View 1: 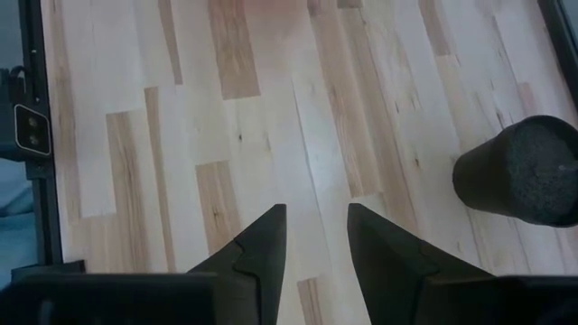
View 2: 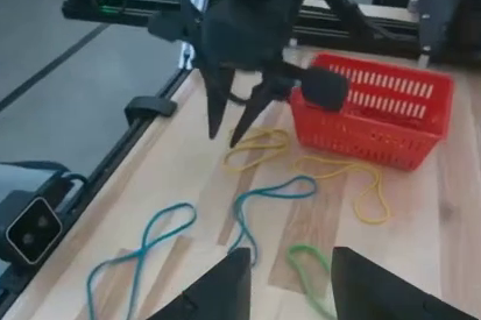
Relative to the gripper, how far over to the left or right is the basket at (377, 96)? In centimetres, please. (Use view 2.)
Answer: right 13 cm
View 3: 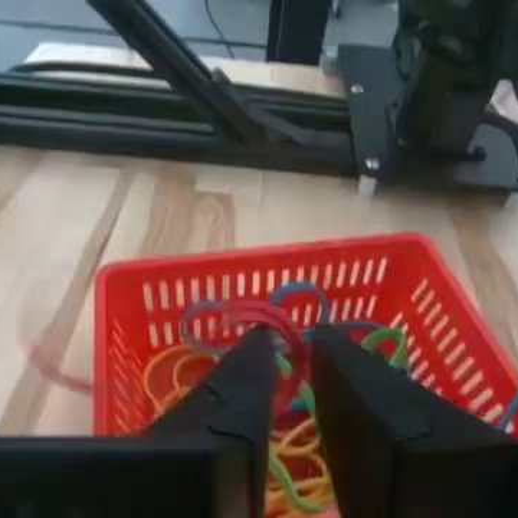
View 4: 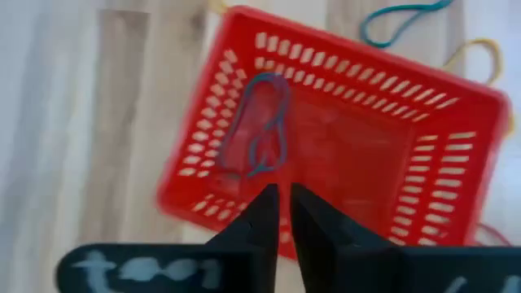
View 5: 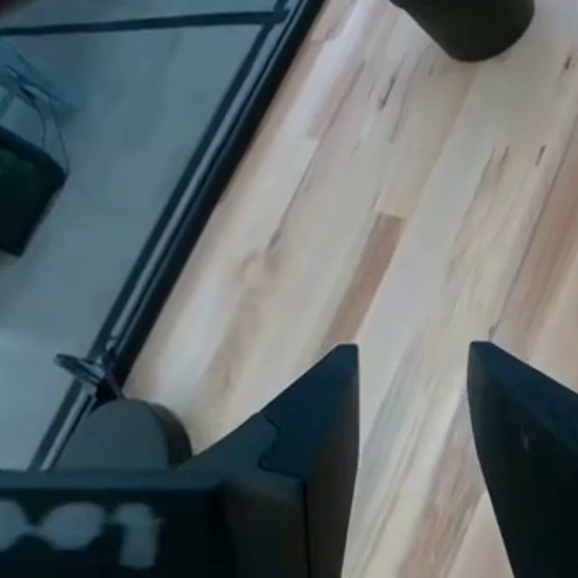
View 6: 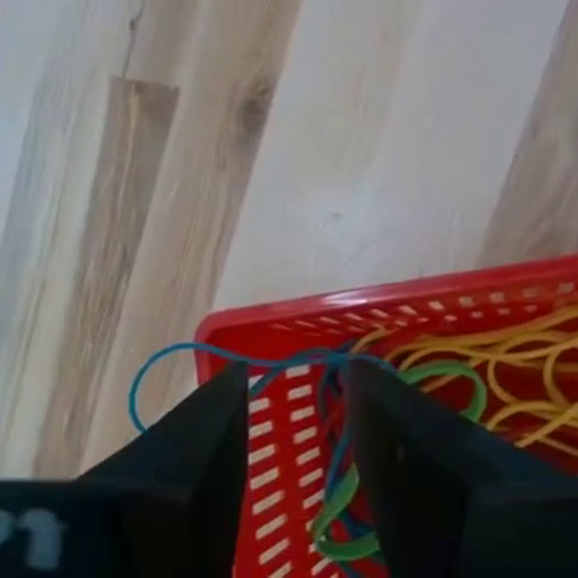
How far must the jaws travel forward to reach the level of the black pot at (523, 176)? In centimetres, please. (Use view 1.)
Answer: 20 cm
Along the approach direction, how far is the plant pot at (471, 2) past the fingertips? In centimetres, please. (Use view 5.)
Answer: 35 cm
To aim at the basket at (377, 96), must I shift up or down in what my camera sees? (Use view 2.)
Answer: up
